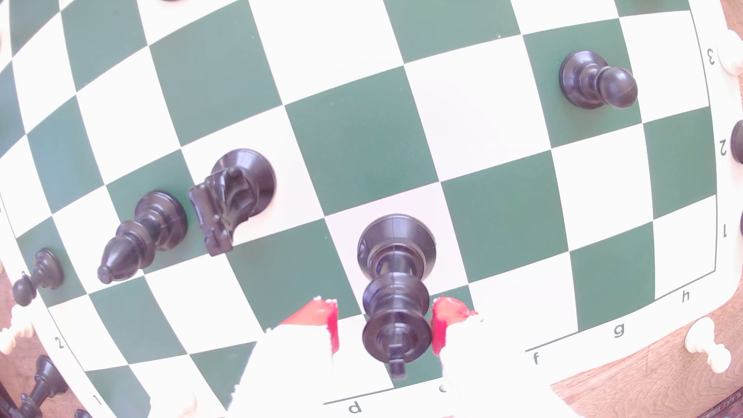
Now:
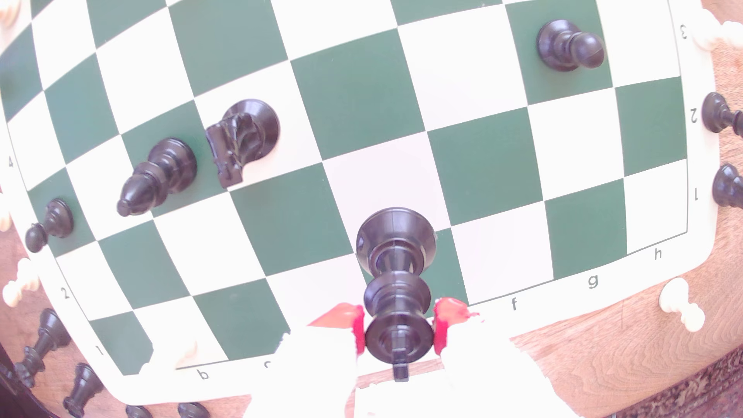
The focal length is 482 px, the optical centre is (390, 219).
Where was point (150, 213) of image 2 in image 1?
[140, 270]
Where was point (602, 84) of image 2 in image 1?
[630, 120]
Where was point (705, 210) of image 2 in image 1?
[733, 246]
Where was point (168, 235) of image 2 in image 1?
[162, 293]
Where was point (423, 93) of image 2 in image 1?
[435, 138]
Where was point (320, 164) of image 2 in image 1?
[323, 220]
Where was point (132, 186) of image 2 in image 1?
[114, 250]
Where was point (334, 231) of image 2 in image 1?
[340, 291]
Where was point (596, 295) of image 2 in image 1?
[621, 343]
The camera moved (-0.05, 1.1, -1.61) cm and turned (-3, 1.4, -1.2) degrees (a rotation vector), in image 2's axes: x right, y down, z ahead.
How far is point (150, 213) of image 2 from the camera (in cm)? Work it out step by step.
In image 1: (140, 270)
Lens distortion: too large to triangulate
Depth ~ 16.7 cm
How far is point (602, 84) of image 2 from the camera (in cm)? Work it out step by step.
In image 1: (630, 120)
Lens distortion: too large to triangulate
Depth ~ 15.3 cm
